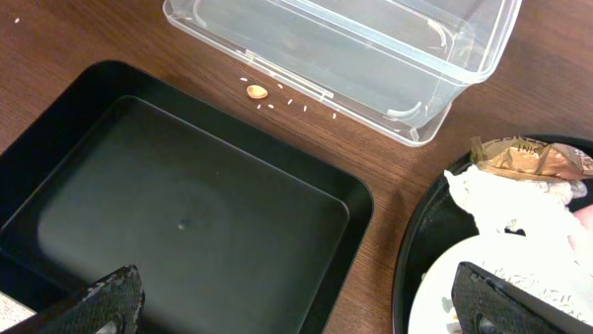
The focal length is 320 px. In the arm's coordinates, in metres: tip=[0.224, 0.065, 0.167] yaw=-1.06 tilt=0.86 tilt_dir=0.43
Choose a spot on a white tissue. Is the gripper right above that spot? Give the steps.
White tissue: at (511, 205)
Where the gripper would land: (278, 294)
Error right in the image ≈ 0.196 m
Error up in the image ≈ 0.072 m
Image right, in the arm's axes = (cos(yaw), sin(yaw)) = (cos(-1.06), sin(-1.06)) = (0.489, -0.872)
Image up, in the arm's axes = (-sin(yaw), cos(yaw)) = (0.872, 0.489)
Move = error right × image right + error up × image up = 0.196 × (0.489, -0.872) + 0.072 × (0.872, 0.489) = (0.159, -0.136) m
Goal = tip + move = (0.224, 0.065) + (0.159, -0.136) = (0.383, -0.071) m
Length of the move = √(0.159² + (-0.136)²) = 0.209 m
Lined up (within 0.02 m)? 0.209 ≥ 0.02, so no
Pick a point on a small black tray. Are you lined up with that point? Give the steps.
Small black tray: at (441, 224)
Where the gripper would land: (278, 294)
Error right in the image ≈ 0.146 m
Error up in the image ≈ 0.060 m
Image right, in the arm's axes = (cos(yaw), sin(yaw)) = (cos(-1.06), sin(-1.06)) = (0.489, -0.872)
Image up, in the arm's axes = (-sin(yaw), cos(yaw)) = (0.872, 0.489)
Move = error right × image right + error up × image up = 0.146 × (0.489, -0.872) + 0.060 × (0.872, 0.489) = (0.124, -0.098) m
Goal = tip + move = (0.224, 0.065) + (0.124, -0.098) = (0.348, -0.033) m
Length of the move = √(0.124² + (-0.098)²) = 0.158 m
Lined up (within 0.02 m)? 0.158 ≥ 0.02, so no
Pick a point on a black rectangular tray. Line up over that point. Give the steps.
Black rectangular tray: at (138, 181)
Where the gripper would land: (278, 294)
Error right in the image ≈ -0.126 m
Error up in the image ≈ 0.091 m
Image right, in the arm's axes = (cos(yaw), sin(yaw)) = (cos(-1.06), sin(-1.06)) = (0.489, -0.872)
Image up, in the arm's axes = (-sin(yaw), cos(yaw)) = (0.872, 0.489)
Move = error right × image right + error up × image up = -0.126 × (0.489, -0.872) + 0.091 × (0.872, 0.489) = (0.018, 0.154) m
Goal = tip + move = (0.224, 0.065) + (0.018, 0.154) = (0.242, 0.219) m
Length of the move = √(0.018² + 0.154²) = 0.155 m
Lined up before moving (within 0.02 m)? 0.155 ≥ 0.02, so no
